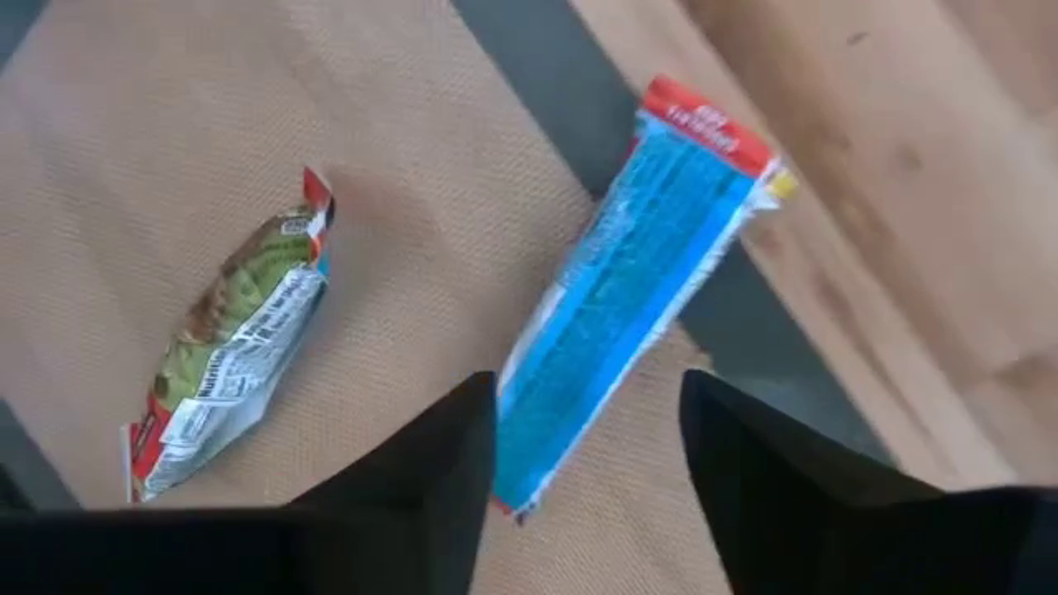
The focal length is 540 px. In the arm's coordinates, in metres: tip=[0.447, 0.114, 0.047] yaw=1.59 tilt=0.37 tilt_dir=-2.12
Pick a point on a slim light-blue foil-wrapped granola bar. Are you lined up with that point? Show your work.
Slim light-blue foil-wrapped granola bar: pixel (637, 281)
Where the gripper would land: (613, 358)
Error right in the picture ~ 0.004 m
Error up in the picture ~ 0.019 m
Picture right, in the arm's axes = (cos(yaw), sin(yaw)) = (cos(1.59), sin(1.59)) = (-0.019, 1.000)
Picture up, in the arm's axes = (-sin(yaw), cos(yaw)) = (-1.000, -0.019)
Move = error right * picture right + error up * picture up = 0.004 * (-0.019, 1.000) + 0.019 * (-1.000, -0.019) = (-0.019, 0.004) m
New position = tip + move = (0.447, 0.114) + (-0.019, 0.004) = (0.428, 0.118) m
Distance to move = sqrt((-0.019)**2 + 0.004**2) = 0.019 m
Lined up (within 0.02 m)? 0.019 < 0.02, so yes
